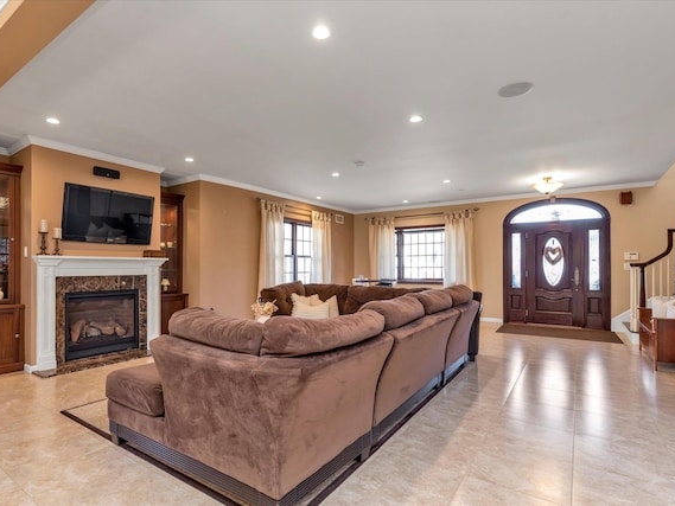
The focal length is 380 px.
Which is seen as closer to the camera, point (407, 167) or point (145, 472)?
point (145, 472)

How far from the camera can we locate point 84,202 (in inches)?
178

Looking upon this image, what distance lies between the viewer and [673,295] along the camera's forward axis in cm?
598

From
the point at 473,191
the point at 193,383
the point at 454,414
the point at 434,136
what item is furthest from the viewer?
the point at 473,191

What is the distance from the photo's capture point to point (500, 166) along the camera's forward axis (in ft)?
17.9

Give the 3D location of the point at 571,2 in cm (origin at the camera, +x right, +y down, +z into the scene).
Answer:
(124, -132, 206)

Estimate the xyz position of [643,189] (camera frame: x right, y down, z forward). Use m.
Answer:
(5.19, -1.09, 6.65)

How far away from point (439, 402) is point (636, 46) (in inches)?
116

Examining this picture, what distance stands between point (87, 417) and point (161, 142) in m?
2.91

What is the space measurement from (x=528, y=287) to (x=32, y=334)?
26.2ft

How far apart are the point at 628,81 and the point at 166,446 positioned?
4.08m

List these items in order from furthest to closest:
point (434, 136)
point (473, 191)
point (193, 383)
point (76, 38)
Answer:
point (473, 191) → point (434, 136) → point (76, 38) → point (193, 383)

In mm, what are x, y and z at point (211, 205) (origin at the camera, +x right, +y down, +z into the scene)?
(-1990, -749, 5986)

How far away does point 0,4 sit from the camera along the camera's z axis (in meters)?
1.94

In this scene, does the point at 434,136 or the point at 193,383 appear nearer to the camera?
the point at 193,383

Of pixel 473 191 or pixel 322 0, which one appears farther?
pixel 473 191

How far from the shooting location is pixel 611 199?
22.6ft

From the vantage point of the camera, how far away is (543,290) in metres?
7.55

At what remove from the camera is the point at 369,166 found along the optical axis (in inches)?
213

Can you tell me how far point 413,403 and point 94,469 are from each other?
2263 millimetres

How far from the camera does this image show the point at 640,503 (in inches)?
78.6

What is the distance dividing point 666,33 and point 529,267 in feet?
19.1

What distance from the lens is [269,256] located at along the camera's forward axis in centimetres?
686
